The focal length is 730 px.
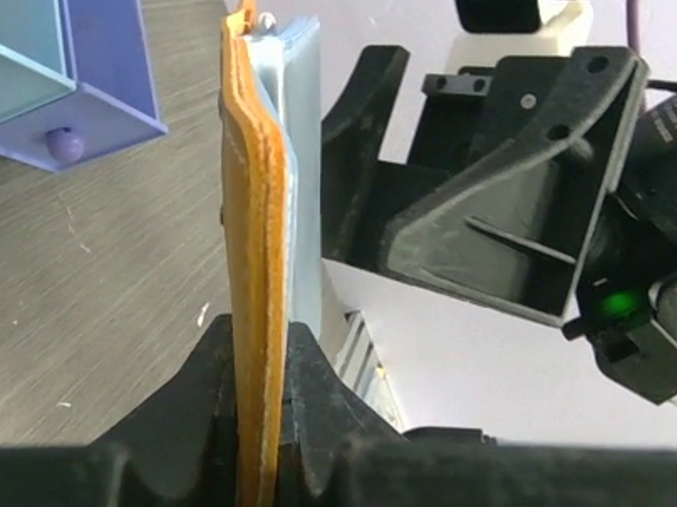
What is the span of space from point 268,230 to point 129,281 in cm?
38.7

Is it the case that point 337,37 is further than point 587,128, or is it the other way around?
point 337,37

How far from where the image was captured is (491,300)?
0.805 ft

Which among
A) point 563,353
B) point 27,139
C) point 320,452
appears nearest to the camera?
point 320,452

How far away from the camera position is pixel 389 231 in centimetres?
21.4

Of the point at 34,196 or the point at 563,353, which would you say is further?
the point at 563,353

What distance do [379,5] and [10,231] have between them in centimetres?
47.9

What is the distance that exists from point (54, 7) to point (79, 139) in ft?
0.223

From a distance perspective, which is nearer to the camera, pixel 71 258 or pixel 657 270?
pixel 657 270

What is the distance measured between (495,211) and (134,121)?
0.202 meters

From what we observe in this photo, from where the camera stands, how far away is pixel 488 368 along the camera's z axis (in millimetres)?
846

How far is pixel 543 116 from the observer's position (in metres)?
0.257

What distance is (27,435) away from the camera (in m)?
0.333

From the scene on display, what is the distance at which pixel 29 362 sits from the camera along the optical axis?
0.346 m

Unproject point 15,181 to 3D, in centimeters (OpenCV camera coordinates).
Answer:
(-17.2, -3.9, 37.1)

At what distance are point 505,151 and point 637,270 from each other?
0.151 meters

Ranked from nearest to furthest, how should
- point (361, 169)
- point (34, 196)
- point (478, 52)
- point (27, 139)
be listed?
1. point (361, 169)
2. point (478, 52)
3. point (27, 139)
4. point (34, 196)

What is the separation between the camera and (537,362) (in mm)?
831

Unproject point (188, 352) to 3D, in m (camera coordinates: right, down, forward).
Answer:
(-0.103, 0.067, 0.488)

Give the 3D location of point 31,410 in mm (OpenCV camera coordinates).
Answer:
(-150, 77, 340)

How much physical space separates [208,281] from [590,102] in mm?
349

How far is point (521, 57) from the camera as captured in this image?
11.72 inches

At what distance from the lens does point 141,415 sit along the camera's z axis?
0.298 feet
